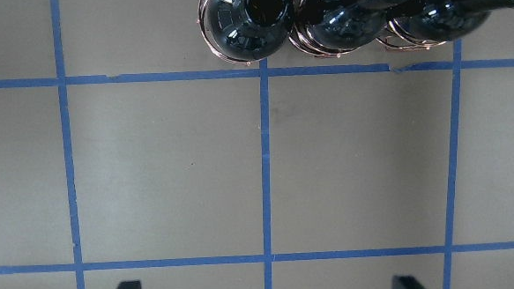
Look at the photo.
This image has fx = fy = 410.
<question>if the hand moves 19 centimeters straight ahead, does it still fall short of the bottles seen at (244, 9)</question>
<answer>no</answer>
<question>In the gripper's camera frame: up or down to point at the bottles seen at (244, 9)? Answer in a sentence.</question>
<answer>In this camera frame, the fingers aim at the bottles seen at (244, 9) once they move up.</answer>
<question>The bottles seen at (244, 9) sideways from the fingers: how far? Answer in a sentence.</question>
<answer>I need to move sideways to line up with the bottles seen at (244, 9), and the move is 0.6 centimeters to the left.</answer>
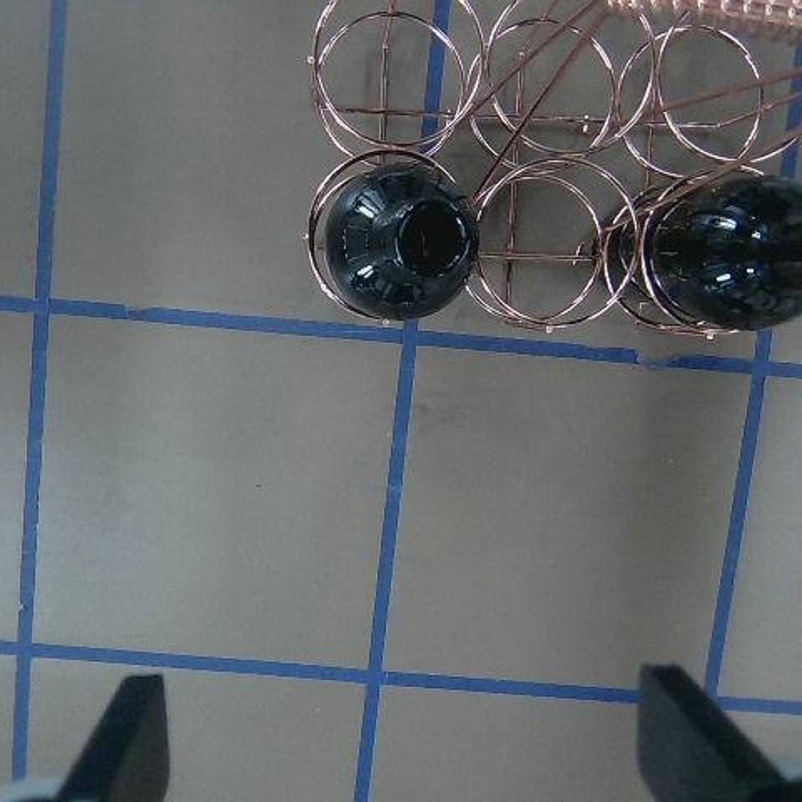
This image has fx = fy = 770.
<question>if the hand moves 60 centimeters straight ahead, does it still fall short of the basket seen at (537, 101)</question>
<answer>no</answer>
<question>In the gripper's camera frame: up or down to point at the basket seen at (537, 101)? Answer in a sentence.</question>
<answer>In this camera frame, the fingers aim at the basket seen at (537, 101) once they move up.</answer>
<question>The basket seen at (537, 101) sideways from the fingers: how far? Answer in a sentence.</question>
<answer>I need to move sideways to line up with the basket seen at (537, 101), and the move is 11.4 centimeters to the right.</answer>
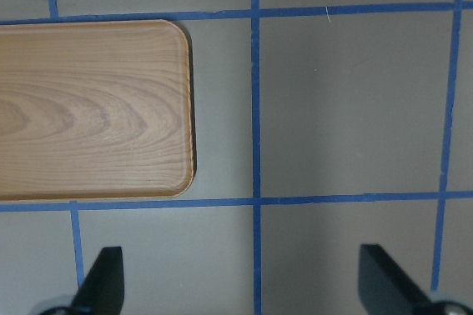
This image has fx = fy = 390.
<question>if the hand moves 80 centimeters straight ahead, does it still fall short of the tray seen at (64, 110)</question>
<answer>no</answer>
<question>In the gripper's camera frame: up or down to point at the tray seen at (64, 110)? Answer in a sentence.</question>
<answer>In this camera frame, the fingers aim at the tray seen at (64, 110) once they move up.</answer>
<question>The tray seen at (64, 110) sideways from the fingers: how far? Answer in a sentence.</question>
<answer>I need to move sideways to line up with the tray seen at (64, 110), and the move is 19.4 centimeters to the left.</answer>
